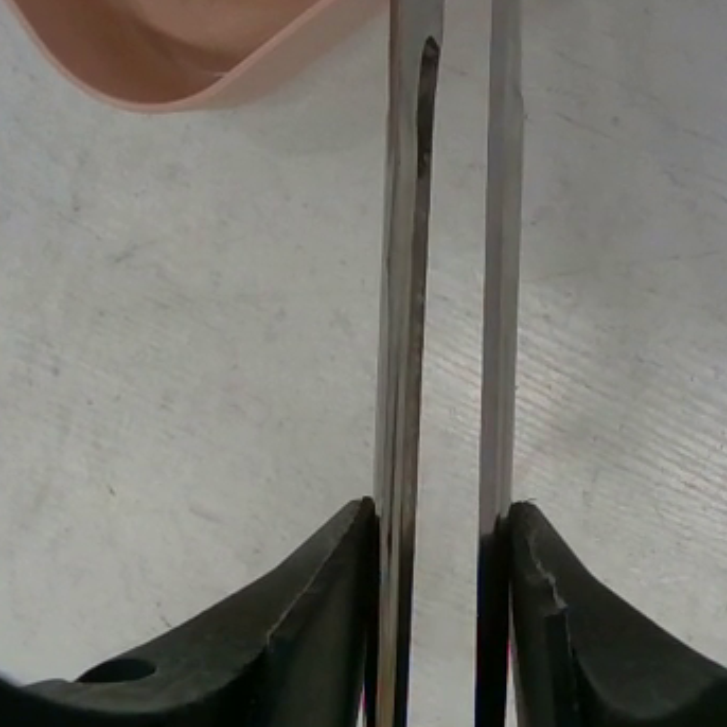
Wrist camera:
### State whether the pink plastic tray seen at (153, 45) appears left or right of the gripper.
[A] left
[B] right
[A] left

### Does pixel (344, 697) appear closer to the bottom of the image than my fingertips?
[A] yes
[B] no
[A] yes

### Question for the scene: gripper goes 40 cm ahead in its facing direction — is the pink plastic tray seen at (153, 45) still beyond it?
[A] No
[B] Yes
[A] No

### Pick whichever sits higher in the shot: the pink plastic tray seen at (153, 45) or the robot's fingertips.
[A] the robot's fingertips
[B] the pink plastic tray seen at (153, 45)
[B] the pink plastic tray seen at (153, 45)

